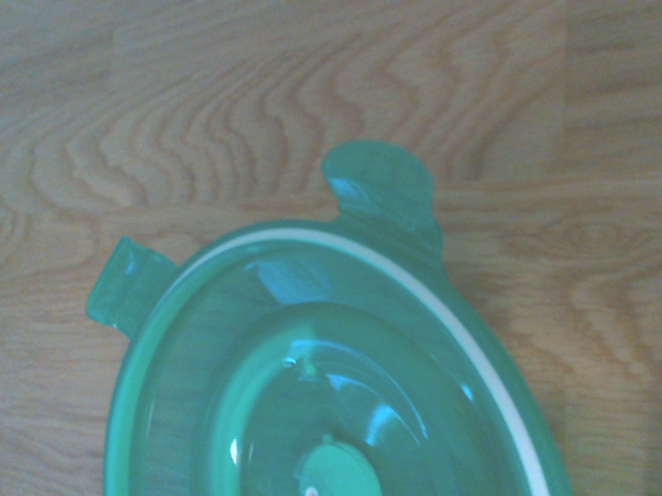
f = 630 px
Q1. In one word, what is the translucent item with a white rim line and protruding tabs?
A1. Lid

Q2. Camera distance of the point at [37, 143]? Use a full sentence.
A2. The point at [37, 143] has a depth from the camera of 31 cm.

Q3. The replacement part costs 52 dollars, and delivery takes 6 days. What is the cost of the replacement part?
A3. The replacement part costs 52 dollars.

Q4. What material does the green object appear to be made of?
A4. Translucent plastic

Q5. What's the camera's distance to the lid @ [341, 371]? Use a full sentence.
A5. The lid @ [341, 371] appears at a camera distance of 19 cm.

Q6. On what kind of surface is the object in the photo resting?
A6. A wood-grain surface

